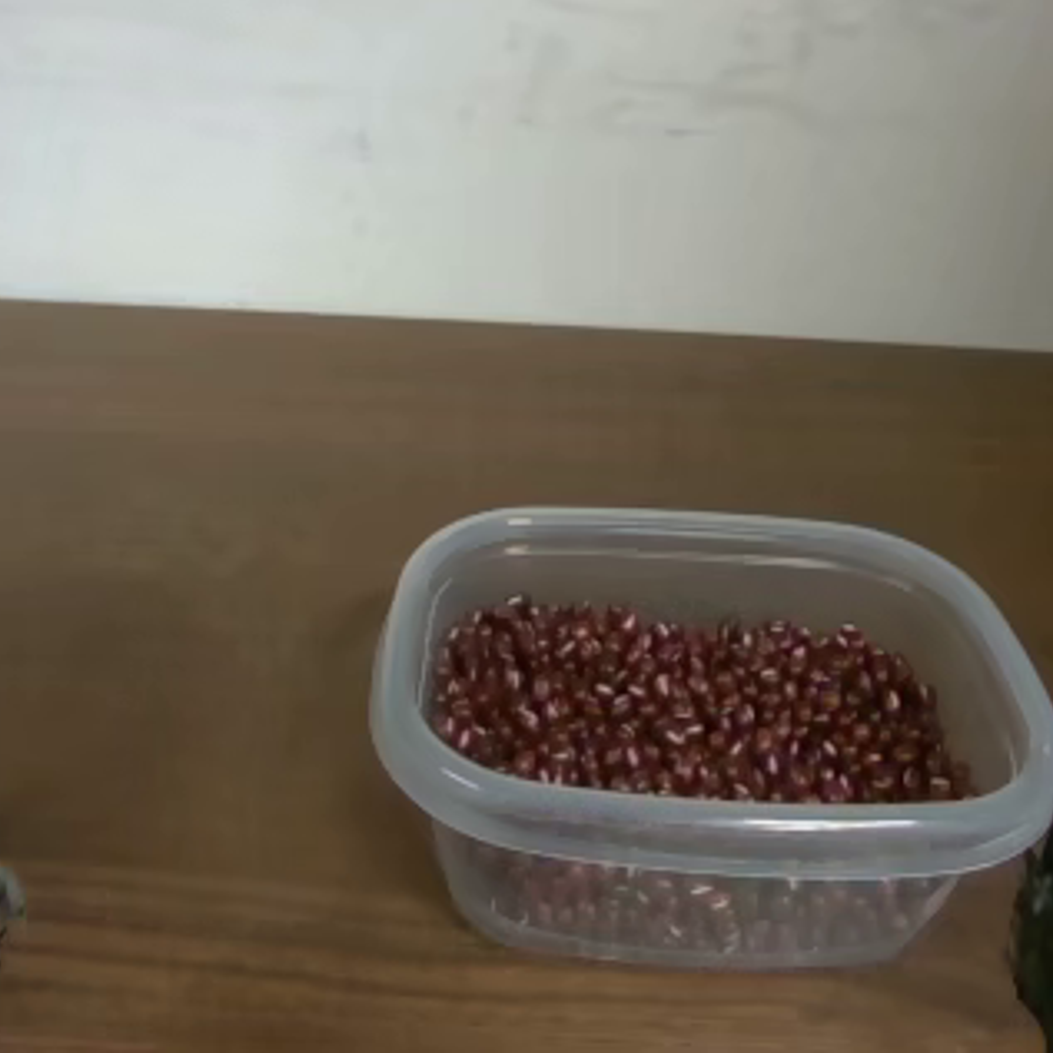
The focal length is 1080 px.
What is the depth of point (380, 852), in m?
0.299
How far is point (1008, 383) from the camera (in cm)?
58.6
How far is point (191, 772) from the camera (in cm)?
32.1
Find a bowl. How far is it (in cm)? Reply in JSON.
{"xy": [586, 871], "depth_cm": 23.9}
